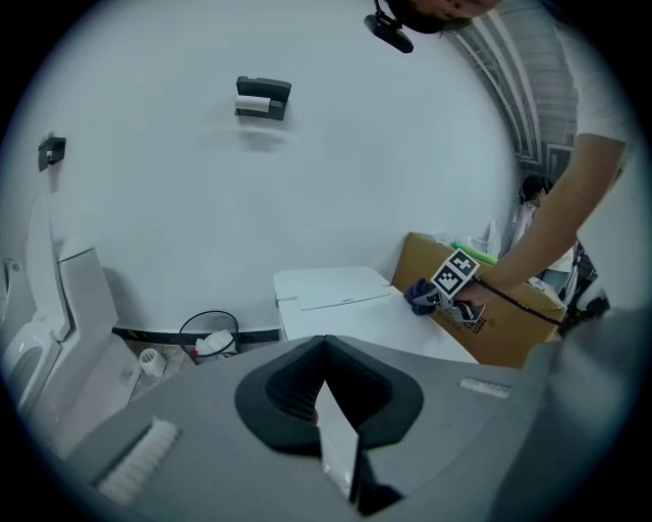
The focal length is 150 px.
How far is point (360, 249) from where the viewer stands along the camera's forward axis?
2.420 ft

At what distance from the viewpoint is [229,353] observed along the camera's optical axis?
1.670 feet

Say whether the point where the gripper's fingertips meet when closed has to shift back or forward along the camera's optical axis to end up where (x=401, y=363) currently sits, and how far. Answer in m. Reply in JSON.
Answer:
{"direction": "back", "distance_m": 0.044}

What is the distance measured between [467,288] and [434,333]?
5.74 inches

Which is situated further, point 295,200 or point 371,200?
point 371,200

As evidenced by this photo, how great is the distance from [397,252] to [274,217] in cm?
68.8

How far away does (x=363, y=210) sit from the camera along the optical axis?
0.657 m

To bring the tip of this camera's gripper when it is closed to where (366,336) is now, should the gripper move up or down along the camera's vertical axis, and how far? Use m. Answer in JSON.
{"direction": "down", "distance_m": 0.110}

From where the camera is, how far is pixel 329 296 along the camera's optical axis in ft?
1.358

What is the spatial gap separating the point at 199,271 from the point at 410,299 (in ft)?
2.514

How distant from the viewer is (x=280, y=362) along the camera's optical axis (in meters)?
0.069

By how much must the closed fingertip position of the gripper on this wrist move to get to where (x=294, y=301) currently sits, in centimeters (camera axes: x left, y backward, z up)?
(8.3, -26.1, -4.9)

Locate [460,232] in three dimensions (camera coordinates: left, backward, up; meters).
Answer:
(-1.159, -1.050, 0.234)

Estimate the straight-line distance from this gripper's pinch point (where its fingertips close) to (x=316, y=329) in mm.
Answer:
214

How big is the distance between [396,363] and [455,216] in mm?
1346

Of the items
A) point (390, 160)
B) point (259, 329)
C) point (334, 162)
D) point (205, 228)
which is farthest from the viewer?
point (259, 329)

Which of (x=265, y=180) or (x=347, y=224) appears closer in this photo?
(x=265, y=180)

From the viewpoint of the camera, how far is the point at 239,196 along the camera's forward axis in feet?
1.557

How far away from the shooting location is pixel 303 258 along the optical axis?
654mm

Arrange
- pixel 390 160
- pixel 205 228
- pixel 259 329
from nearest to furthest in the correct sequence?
pixel 205 228 → pixel 390 160 → pixel 259 329

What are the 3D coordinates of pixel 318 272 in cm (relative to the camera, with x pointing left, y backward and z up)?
(2.2, -51.5, -4.2)

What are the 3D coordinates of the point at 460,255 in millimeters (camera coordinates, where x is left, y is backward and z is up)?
(-300, -275, 11)

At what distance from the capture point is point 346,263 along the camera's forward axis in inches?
29.31

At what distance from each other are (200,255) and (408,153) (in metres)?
1.023

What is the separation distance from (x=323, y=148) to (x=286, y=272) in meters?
0.471

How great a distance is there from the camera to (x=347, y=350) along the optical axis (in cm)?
8.4

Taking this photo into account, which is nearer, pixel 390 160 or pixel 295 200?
pixel 295 200
